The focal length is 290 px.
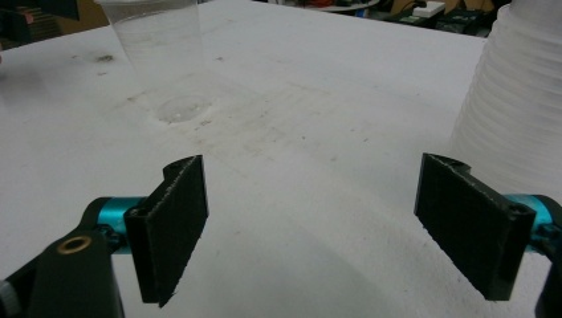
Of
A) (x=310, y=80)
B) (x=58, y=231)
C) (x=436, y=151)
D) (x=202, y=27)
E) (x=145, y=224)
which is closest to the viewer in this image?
(x=145, y=224)

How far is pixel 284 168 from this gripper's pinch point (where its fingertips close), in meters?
0.076

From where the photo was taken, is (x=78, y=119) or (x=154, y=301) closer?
(x=154, y=301)

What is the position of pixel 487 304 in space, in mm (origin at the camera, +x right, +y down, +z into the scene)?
(85, 60, 118)

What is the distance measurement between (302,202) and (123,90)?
9.22 inches

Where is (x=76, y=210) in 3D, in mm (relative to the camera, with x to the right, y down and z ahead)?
(-121, 30, 169)

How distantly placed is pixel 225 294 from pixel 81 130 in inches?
7.80

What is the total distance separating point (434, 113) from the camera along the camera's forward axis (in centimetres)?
22.9

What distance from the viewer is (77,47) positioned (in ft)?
1.359

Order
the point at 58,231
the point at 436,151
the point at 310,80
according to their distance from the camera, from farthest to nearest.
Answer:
the point at 310,80 > the point at 436,151 > the point at 58,231

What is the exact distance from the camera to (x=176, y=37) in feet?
0.683

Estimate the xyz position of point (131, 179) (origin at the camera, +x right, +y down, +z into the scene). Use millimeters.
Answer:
(-97, 14, 187)

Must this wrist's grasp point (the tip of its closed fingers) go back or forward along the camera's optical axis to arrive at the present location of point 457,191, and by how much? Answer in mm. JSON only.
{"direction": "back", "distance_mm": 32}

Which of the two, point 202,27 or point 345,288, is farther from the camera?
point 202,27

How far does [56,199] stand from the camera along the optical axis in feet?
0.580

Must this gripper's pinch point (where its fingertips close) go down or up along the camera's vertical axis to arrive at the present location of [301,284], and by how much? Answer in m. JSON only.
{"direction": "down", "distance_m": 0.050}

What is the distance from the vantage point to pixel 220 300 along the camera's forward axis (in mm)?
125

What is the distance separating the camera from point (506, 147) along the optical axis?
12.8 centimetres

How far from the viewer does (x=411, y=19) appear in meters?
1.393

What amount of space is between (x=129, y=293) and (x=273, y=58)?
0.284 metres

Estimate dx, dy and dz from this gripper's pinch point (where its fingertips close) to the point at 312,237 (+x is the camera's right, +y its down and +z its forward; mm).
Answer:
(7, 34, 34)

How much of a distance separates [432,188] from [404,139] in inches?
4.77

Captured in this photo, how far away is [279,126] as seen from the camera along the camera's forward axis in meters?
0.226

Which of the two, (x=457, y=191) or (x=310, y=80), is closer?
(x=457, y=191)

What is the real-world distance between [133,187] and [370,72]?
24.2 cm

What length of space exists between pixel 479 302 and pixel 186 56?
232 millimetres

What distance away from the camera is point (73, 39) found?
446mm
